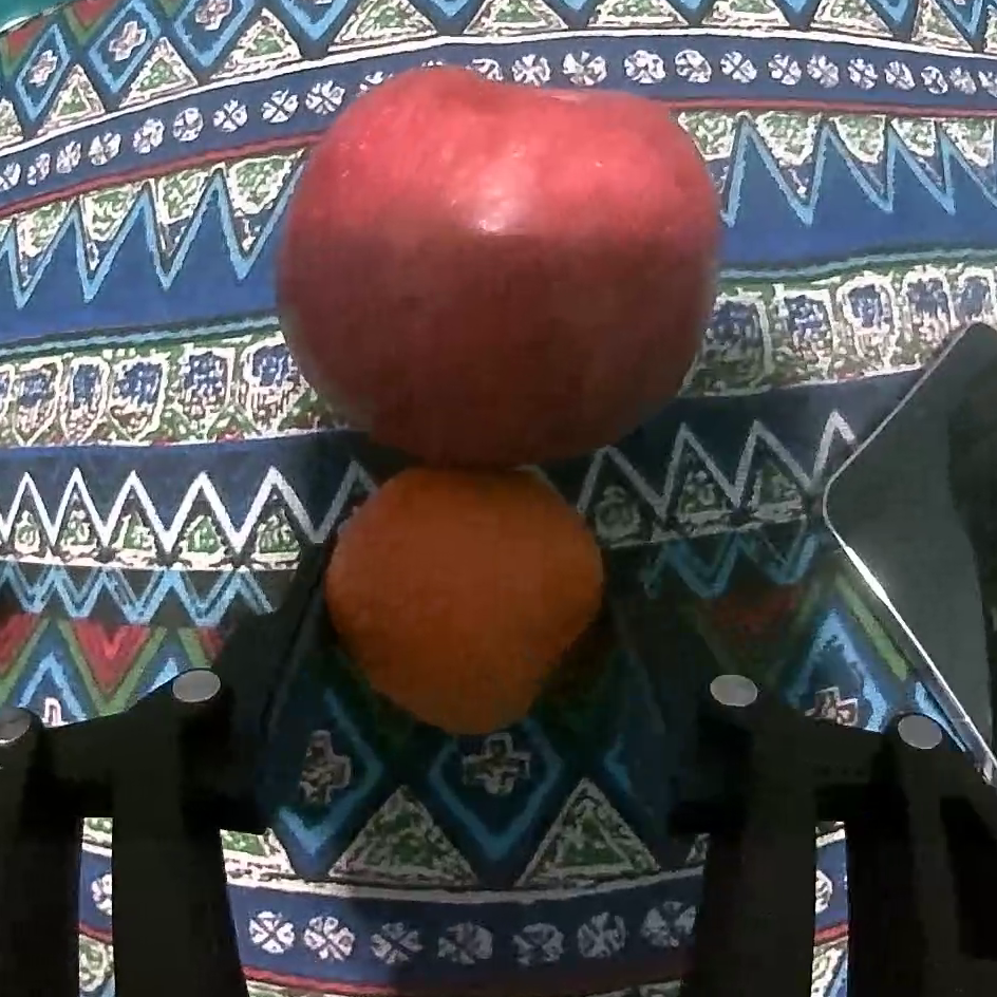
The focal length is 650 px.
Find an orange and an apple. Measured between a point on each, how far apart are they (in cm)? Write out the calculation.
Orange: at (466, 580), depth: about 9.2 cm
Apple: at (494, 261), depth: about 8.0 cm
Gap across the image: about 4.3 cm
Depth gap = 9.2 - 8.0 = 1.2 cm
Straight-line distance = sqrt(gap across the image^2 + depth gap^2) = sqrt(4.3^2 + 1.2^2) = 4.5 cm
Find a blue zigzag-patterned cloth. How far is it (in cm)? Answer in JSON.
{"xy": [37, 447], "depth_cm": 14.4}
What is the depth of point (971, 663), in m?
0.097
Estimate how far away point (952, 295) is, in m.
0.130
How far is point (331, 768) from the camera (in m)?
0.117
